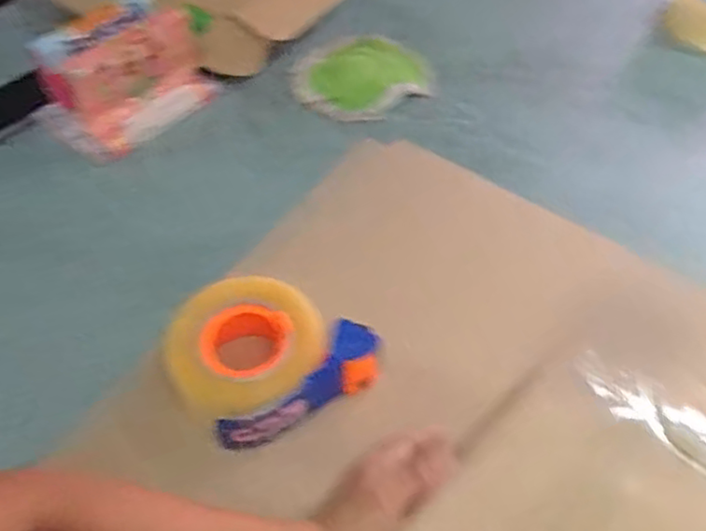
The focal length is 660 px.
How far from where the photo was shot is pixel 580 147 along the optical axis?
0.828 meters

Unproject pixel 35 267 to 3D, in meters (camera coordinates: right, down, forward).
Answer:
(-0.334, 0.002, 0.696)

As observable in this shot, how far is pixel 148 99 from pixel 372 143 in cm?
28.2

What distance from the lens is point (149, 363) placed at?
60.2cm

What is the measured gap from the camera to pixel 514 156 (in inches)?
31.93

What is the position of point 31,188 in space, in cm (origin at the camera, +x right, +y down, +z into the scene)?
(-37.5, -9.0, 77.0)

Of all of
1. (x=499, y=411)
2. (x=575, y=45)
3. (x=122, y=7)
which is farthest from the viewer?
(x=575, y=45)

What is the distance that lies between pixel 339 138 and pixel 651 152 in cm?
39.1

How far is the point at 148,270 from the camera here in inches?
26.69

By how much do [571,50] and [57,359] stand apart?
0.782 metres

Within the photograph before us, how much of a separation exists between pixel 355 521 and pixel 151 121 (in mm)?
559

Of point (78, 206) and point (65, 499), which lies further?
point (78, 206)

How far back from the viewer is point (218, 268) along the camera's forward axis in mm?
688

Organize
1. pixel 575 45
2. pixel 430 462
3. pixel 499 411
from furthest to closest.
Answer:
pixel 575 45 > pixel 499 411 > pixel 430 462

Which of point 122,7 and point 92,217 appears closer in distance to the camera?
point 92,217

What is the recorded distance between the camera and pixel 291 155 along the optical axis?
785 millimetres

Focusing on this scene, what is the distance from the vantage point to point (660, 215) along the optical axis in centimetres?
77.4

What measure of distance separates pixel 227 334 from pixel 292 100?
1.193 feet

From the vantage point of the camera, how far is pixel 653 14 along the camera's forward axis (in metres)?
0.982

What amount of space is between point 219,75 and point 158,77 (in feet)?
0.274

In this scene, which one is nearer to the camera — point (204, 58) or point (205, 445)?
point (205, 445)

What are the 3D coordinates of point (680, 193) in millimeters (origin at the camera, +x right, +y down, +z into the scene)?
(393, -86, 794)

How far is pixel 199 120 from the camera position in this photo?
829 mm
